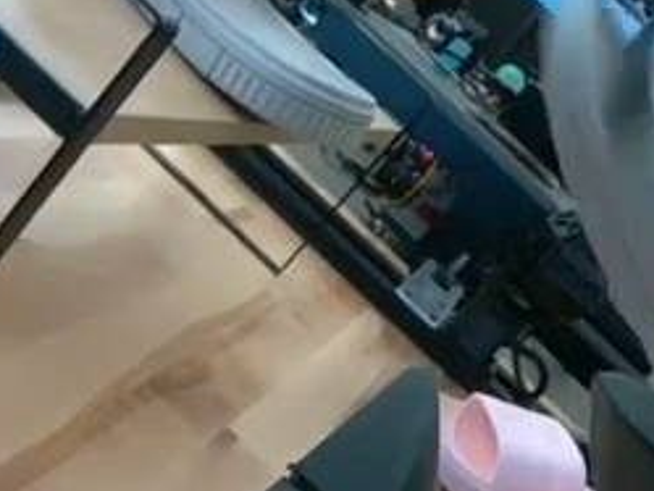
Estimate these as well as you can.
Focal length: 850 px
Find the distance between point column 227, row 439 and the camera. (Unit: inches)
17 inches.
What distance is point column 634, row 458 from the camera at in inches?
3 inches.
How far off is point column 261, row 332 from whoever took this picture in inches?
22 inches.
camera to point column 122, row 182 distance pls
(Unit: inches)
24 inches.
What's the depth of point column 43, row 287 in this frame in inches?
18 inches.
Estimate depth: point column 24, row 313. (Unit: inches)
17 inches.
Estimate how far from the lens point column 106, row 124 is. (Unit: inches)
11 inches.
